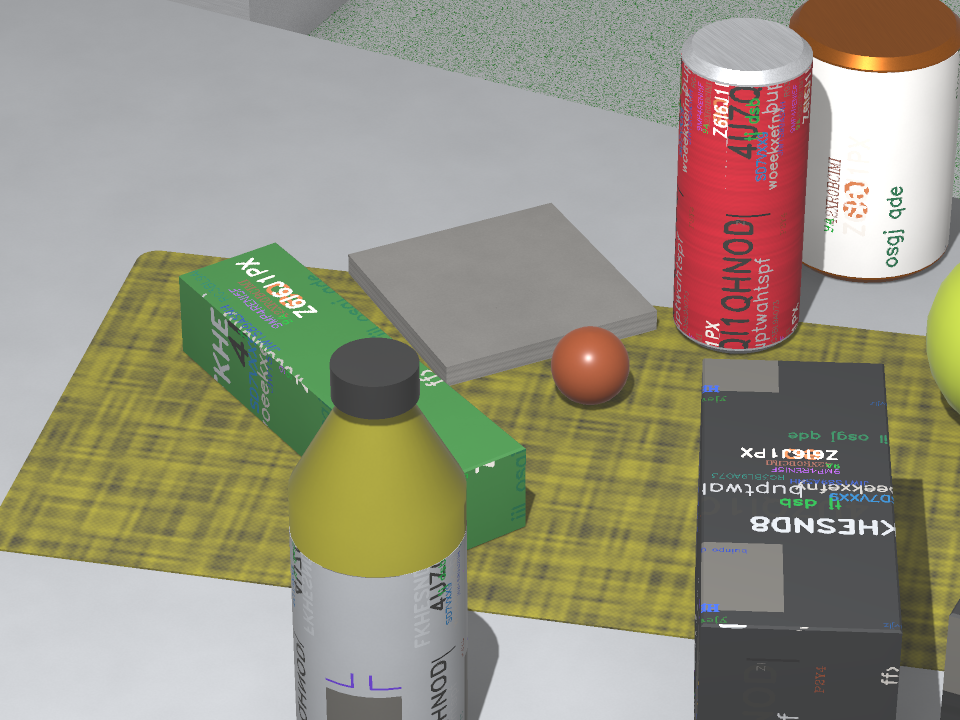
Can you tell if the box located at (795, 544) is closer to the camera than the can located at (741, 184)?
yes
Could you check if the tile located at (498, 292) is closer to the camera than 1.1 m?
no
Pick the nearer of the spot at (955, 192) and the spot at (770, 206). Answer in a sentence.
Of the spot at (955, 192) and the spot at (770, 206), the camera is closer to the spot at (770, 206).
What's the 3D distance the spot at (859, 660) to the can located at (741, 184)? Answer in a sentence.
Going straight from the spot at (859, 660) to the can located at (741, 184) covers 0.30 m.
Camera-to-spot at (917, 698) range? Answer in a sentence.
From the viewpoint of this photo, the spot at (917, 698) is 1.33 m away.
Give the depth of the spot at (753, 273) relative to the camera. Answer in a sentence.
In camera coordinates, the spot at (753, 273) has a depth of 1.49 m.
Need depth of the spot at (739, 478) from the camera. Answer in a sentence.
The distance between the lens and the spot at (739, 478) is 1.28 m.
